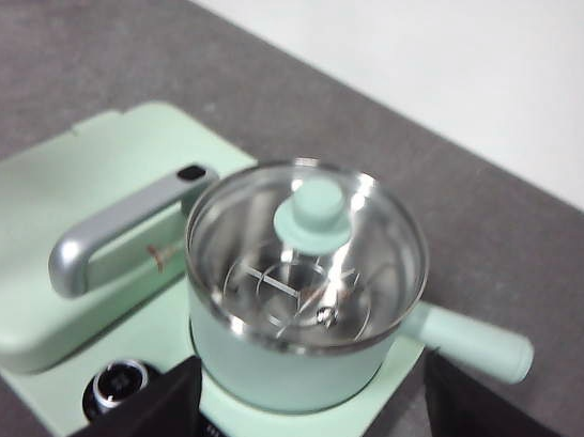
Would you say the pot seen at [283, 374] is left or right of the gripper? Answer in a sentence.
Relative to the end effector, the pot seen at [283, 374] falls on the left.
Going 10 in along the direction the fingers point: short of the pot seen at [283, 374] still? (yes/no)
No
